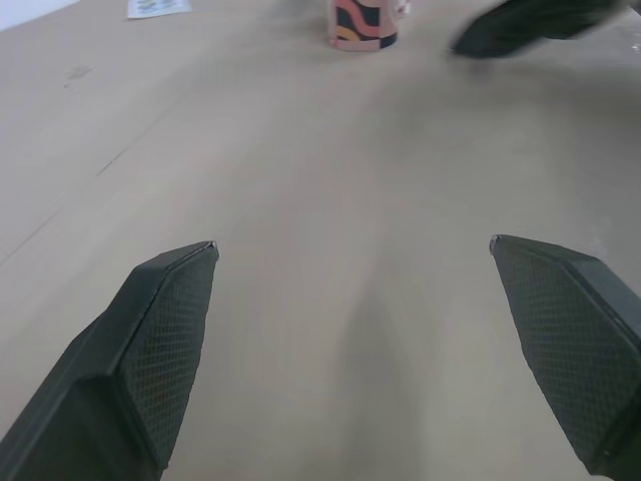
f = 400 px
Farther one, pixel (49, 212) or pixel (139, 400)?
[A] pixel (49, 212)
[B] pixel (139, 400)
A

11 inches — is pixel (360, 451) closer than that to the camera?
[A] Yes
[B] No
A

In three-dimensional space, how far apart are pixel (49, 212) and pixel (139, 400)?
[A] 2 inches
[B] 5 inches
[C] 9 inches
C

Between pixel (567, 311) and pixel (167, 134), which is further from where the shot was taken?
[A] pixel (567, 311)
[B] pixel (167, 134)
B

